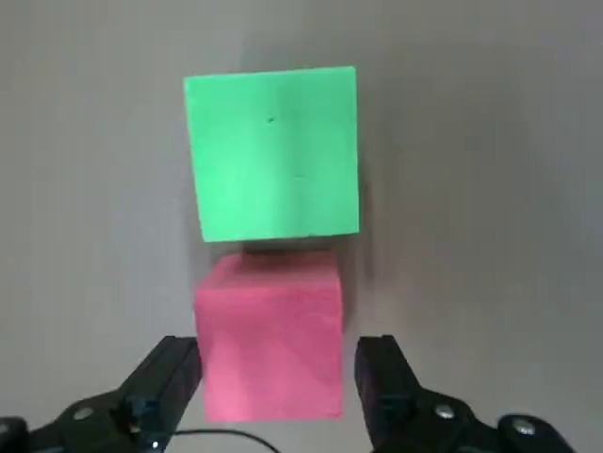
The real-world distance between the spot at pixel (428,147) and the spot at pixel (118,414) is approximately 6.7 inches.
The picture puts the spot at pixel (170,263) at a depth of 7.8 inches.
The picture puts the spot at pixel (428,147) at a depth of 7.3 inches.
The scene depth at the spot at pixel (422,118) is 7.2 inches.
